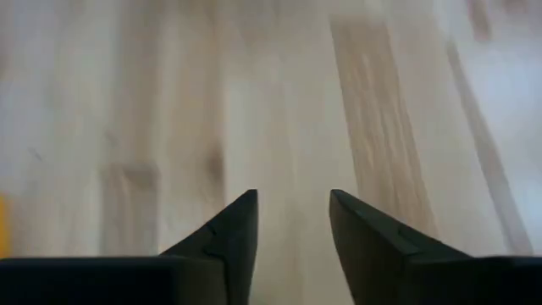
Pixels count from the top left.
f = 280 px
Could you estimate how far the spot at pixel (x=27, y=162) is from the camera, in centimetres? 18.3 centimetres
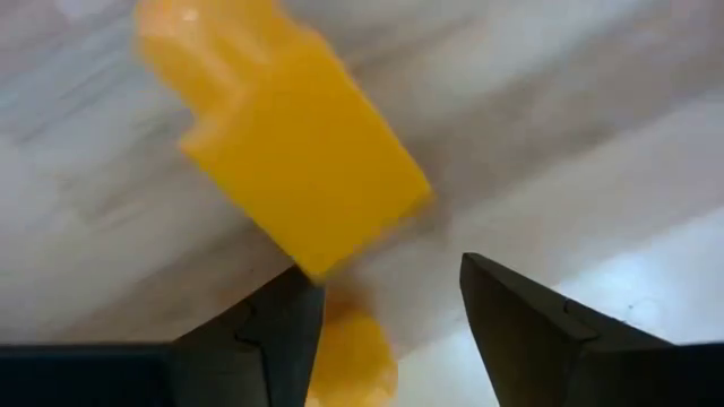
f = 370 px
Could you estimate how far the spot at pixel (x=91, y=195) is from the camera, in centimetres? 9.4 centimetres
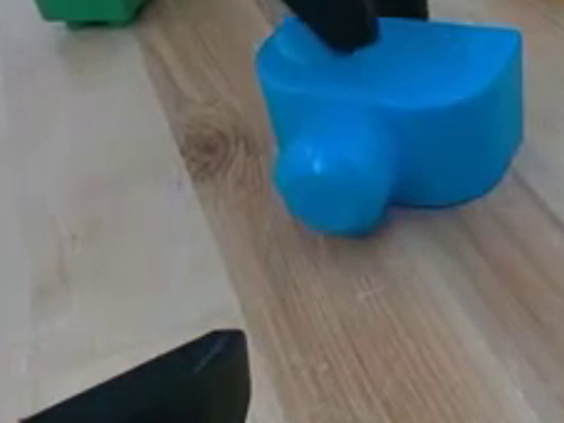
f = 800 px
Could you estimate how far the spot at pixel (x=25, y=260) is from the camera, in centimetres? 21.9 centimetres
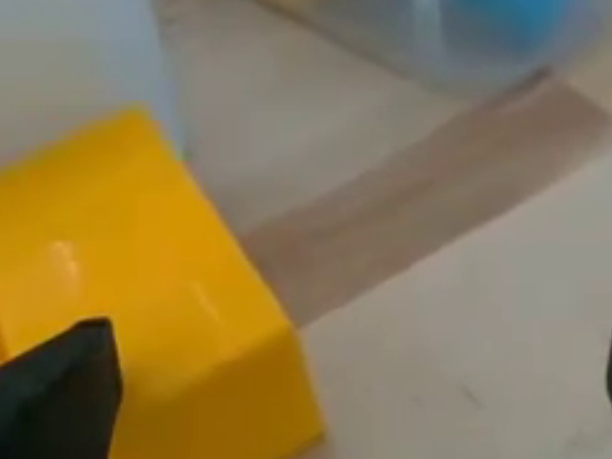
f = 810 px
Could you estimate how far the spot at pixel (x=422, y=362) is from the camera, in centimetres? 14.2 centimetres
